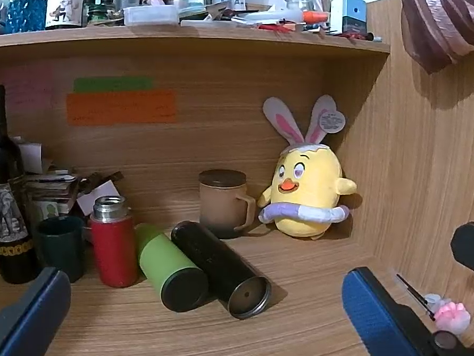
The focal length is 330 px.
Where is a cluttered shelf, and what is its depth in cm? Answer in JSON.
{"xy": [149, 38], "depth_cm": 38.4}
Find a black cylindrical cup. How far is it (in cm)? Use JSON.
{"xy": [221, 268], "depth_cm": 41.3}
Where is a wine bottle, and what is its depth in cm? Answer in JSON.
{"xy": [2, 179], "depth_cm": 38.8}
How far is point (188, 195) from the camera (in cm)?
66.7
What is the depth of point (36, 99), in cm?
54.3
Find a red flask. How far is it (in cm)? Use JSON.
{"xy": [114, 241], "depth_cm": 42.6}
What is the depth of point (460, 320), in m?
0.294
